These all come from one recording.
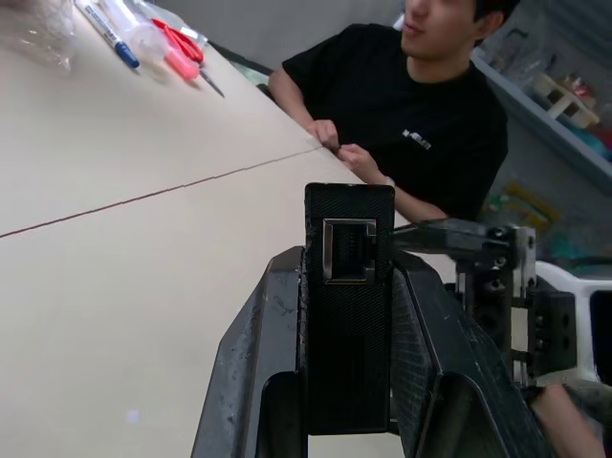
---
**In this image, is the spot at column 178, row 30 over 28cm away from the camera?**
Yes.

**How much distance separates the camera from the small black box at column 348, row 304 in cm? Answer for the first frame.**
Approximately 8.6cm.

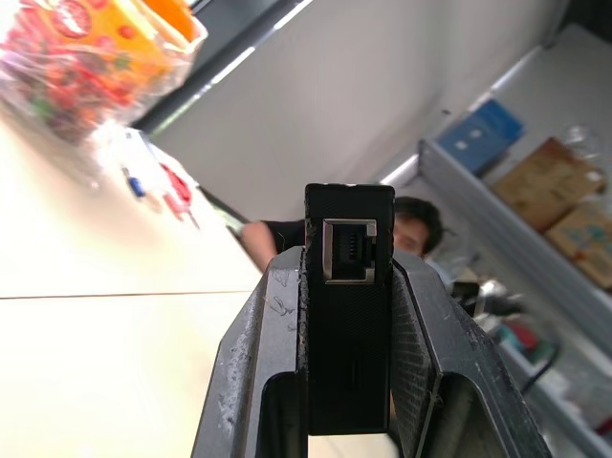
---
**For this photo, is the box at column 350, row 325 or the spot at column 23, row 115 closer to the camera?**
The box at column 350, row 325.

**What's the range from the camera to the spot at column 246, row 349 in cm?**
Approximately 6.4cm.

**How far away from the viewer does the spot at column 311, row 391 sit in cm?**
Approximately 8.6cm.

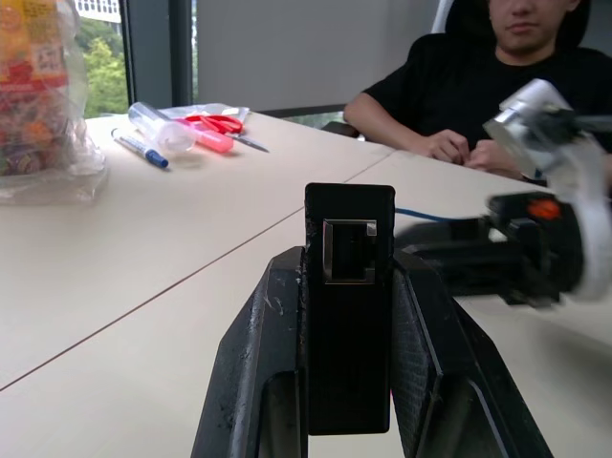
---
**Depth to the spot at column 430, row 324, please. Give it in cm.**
Approximately 6.5cm.

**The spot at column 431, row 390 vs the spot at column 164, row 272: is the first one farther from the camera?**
No.

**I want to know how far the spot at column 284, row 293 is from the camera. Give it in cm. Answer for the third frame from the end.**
Approximately 7.4cm.

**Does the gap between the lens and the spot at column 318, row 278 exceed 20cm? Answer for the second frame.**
No.

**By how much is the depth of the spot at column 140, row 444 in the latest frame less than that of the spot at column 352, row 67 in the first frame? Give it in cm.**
70.6cm.

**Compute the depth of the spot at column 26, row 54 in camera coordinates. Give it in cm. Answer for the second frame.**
Approximately 34.5cm.

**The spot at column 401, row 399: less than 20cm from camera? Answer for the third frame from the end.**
Yes.

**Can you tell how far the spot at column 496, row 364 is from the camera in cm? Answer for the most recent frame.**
Approximately 6.1cm.

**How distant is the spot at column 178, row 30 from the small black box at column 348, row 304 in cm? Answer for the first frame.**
Approximately 69.3cm.

